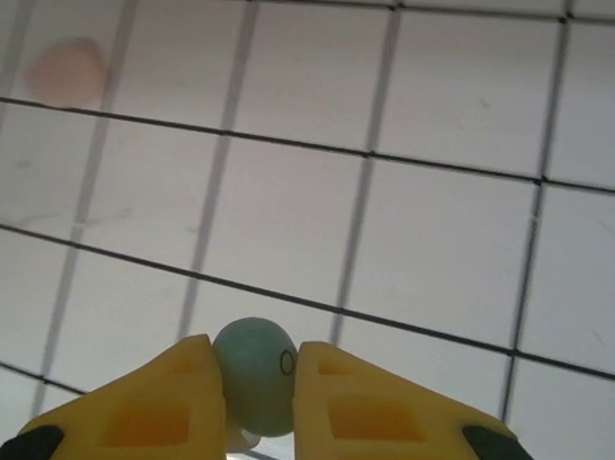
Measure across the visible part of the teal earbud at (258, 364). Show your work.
Physical size ≈ 2.0 cm
Opposite edges: (247, 317), (276, 436)
Size in pixels = √((276 - 247)² + (436 - 317)²) = 122 px
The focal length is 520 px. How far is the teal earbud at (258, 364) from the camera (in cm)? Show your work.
Depth = focal length × physical size / size in pixels = 520 × 2.0 / 122 = 8.5 cm
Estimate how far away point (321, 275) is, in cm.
32.8
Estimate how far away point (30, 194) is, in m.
0.402
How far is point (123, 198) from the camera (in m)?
0.378
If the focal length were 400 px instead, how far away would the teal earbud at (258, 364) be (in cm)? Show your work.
Depth = focal length × physical size / size in pixels = 400 × 2.0 / 122 = 6.6 cm
